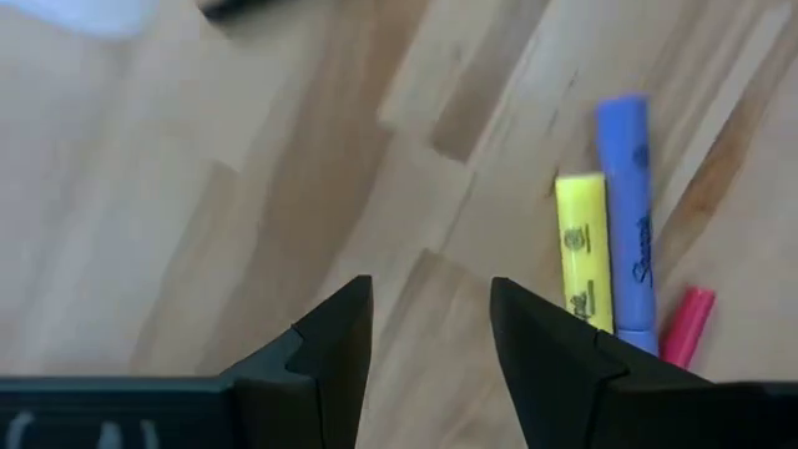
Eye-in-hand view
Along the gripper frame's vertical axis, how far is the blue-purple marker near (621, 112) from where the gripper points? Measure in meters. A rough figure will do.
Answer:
Up 0.04 meters
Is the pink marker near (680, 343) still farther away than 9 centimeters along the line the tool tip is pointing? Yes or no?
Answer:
No
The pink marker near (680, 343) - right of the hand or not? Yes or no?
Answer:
Yes
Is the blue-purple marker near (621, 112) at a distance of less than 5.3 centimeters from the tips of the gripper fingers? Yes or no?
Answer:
No
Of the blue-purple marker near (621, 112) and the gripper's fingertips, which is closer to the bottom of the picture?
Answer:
The gripper's fingertips
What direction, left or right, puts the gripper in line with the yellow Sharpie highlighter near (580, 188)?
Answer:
Right
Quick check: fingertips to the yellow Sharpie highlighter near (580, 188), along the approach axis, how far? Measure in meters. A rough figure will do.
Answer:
Approximately 0.06 meters
